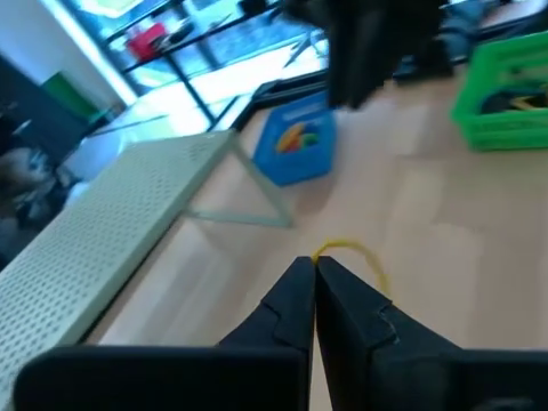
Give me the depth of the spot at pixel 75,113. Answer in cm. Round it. About 418 cm
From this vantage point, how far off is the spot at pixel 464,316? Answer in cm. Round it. About 30 cm
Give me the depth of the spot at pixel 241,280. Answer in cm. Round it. About 46 cm
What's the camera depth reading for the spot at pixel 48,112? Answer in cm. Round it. About 389 cm
